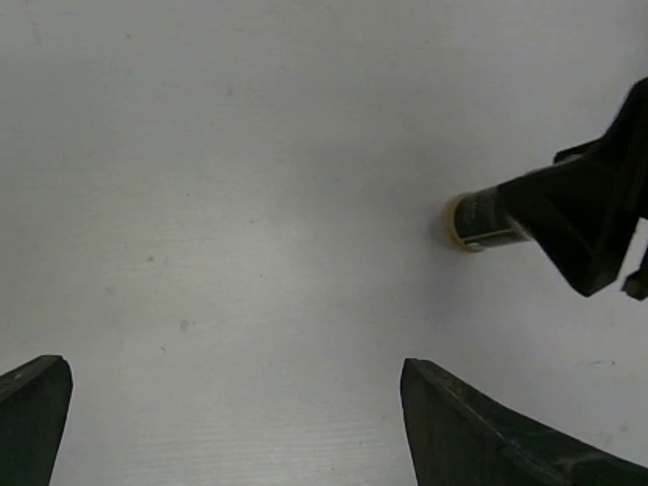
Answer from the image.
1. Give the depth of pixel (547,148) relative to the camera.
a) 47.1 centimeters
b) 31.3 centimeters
a)
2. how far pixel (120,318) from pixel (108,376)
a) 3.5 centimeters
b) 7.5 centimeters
a)
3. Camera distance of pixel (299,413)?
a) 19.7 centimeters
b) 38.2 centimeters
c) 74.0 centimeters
b)
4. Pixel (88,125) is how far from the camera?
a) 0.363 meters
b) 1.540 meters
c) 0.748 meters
a)
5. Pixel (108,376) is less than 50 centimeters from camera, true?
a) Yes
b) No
a)
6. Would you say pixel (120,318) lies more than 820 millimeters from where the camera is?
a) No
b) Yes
a)
